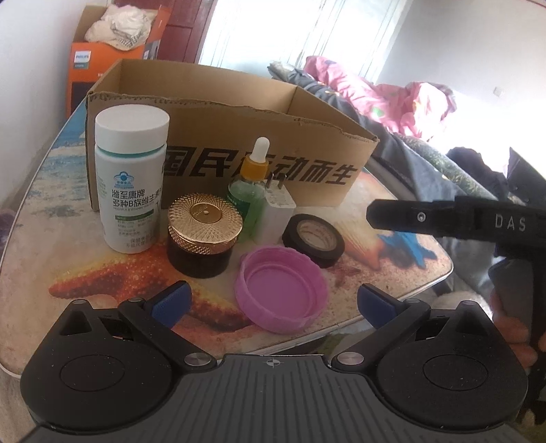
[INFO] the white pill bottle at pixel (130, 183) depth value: 14.4 cm.
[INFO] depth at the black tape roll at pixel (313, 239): 26.1 cm.
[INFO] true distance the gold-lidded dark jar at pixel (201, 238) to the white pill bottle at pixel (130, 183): 6.0 cm.
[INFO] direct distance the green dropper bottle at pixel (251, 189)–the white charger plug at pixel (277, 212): 3.1 cm.
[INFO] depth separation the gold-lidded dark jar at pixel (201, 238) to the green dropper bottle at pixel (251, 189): 3.9 cm.
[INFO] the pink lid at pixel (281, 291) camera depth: 20.5 cm.
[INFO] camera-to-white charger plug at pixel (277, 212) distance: 22.1 cm.
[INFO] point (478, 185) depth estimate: 44.6 cm.
